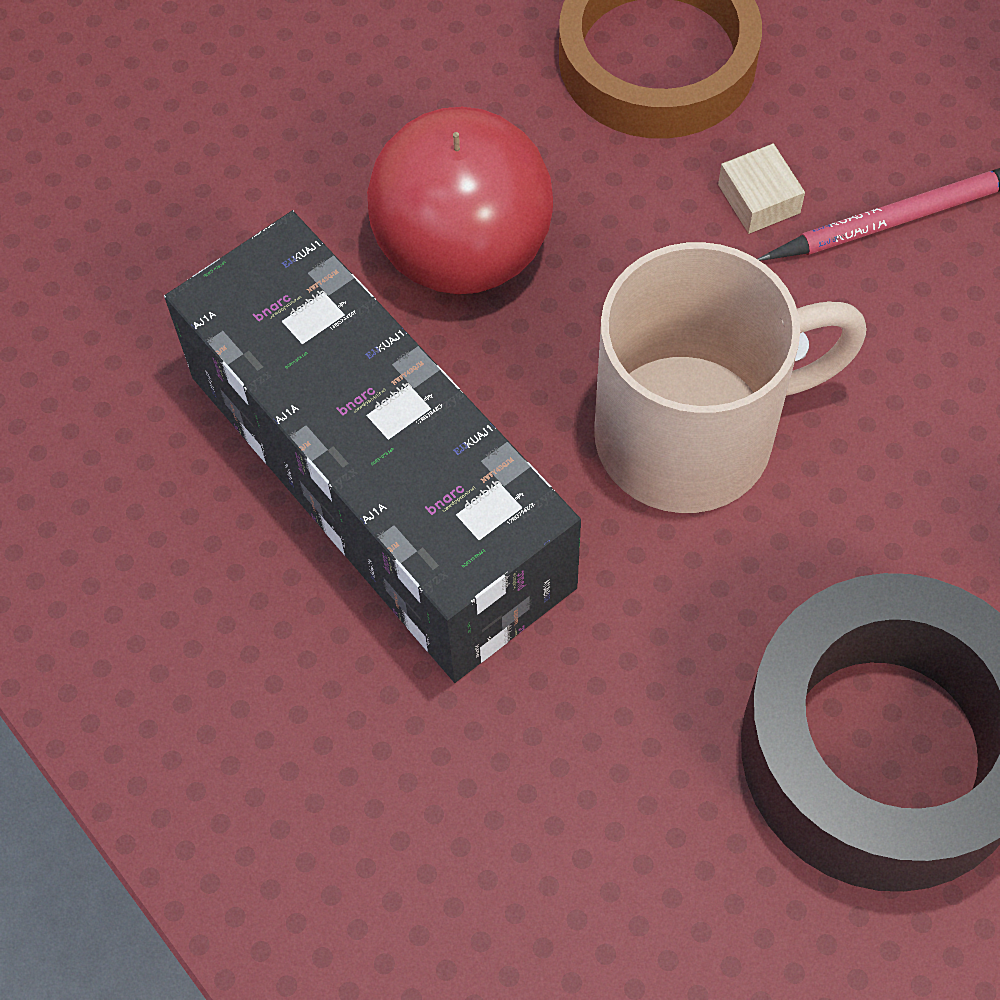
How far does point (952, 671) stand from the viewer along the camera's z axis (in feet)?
2.370

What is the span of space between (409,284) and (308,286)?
0.303ft

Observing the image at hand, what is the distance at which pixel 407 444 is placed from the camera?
0.713 m

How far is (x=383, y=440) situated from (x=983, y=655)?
0.249m

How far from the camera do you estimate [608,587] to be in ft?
2.500

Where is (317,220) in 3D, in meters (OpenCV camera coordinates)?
(-0.086, -0.132, 0.846)

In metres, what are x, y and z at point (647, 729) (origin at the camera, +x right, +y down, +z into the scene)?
(0.060, 0.094, 0.734)

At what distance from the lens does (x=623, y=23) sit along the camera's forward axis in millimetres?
894

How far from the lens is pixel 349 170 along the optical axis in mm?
858

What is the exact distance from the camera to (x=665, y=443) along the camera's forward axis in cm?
72.3

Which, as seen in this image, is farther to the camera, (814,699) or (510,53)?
(510,53)

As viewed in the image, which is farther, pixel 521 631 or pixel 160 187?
pixel 160 187

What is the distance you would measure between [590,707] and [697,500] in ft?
0.331

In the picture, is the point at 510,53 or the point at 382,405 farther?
the point at 510,53

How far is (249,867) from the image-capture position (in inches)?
28.05

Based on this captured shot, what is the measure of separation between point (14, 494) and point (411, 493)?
0.644 ft

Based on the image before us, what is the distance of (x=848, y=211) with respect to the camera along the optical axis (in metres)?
0.843
